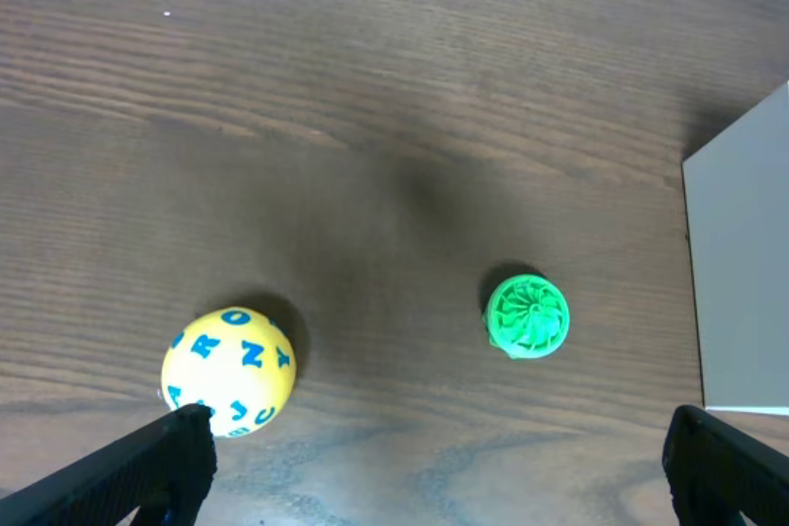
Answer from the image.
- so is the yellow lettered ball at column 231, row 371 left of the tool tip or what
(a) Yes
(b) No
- a
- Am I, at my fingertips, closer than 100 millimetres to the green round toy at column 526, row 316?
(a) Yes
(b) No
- b
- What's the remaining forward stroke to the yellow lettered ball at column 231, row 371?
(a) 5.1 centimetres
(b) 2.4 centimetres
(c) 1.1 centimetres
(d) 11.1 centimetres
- d
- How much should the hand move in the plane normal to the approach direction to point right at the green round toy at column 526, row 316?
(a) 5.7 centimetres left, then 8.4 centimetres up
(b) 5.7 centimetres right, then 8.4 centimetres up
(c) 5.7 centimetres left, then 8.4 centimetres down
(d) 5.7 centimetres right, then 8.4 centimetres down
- d
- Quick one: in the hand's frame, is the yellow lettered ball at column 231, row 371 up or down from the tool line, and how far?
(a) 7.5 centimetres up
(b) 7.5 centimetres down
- b
